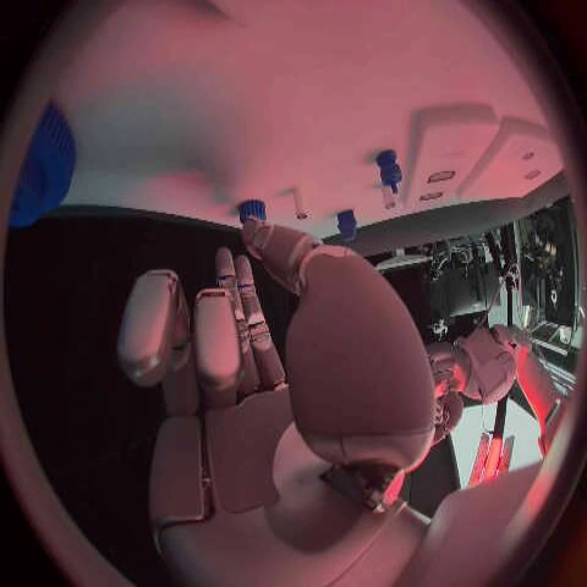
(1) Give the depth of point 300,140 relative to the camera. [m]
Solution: about 0.070 m
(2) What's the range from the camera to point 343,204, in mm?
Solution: about 150 mm
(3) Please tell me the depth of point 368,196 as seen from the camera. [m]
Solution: about 0.136 m
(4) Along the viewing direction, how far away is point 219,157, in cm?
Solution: about 7.0 cm
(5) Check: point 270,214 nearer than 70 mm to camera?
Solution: no
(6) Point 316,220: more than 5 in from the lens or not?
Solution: yes
